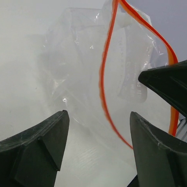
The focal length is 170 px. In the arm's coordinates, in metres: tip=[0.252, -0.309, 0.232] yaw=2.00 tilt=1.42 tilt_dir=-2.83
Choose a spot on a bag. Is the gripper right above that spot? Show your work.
Bag: at (80, 66)
Spot straight below the gripper: (28, 149)
Offset right in the picture ~ 0.087 m
Offset up in the picture ~ 0.227 m
Picture right, in the arm's axes = (cos(yaw), sin(yaw)) = (cos(2.00), sin(2.00)) = (-0.416, 0.909)
Picture up, in the arm's axes = (-sin(yaw), cos(yaw)) = (-0.909, -0.416)
Move = offset right * picture right + offset up * picture up = 0.087 * (-0.416, 0.909) + 0.227 * (-0.909, -0.416) = (-0.243, -0.015) m
Target = tip + move = (0.252, -0.309) + (-0.243, -0.015) = (0.009, -0.324) m
Length of the move = sqrt((-0.243)**2 + (-0.015)**2) = 0.243 m
Lined up (within 0.02 m)? 0.243 >= 0.02, so no
